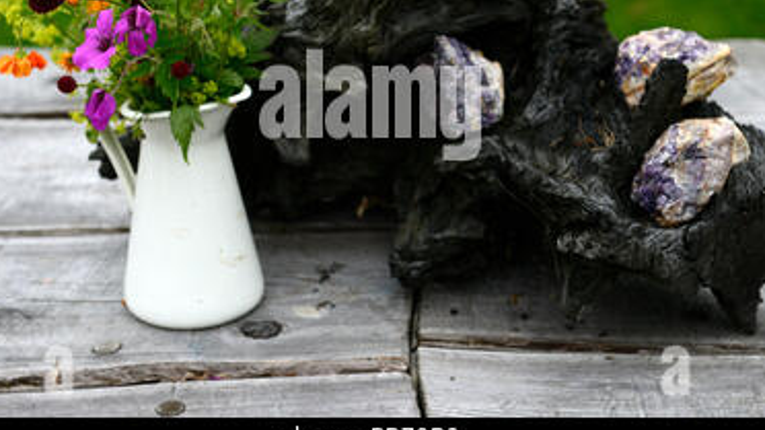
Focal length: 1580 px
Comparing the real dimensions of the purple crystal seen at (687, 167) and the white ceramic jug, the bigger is the white ceramic jug.
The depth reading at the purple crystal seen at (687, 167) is 1.072 meters.
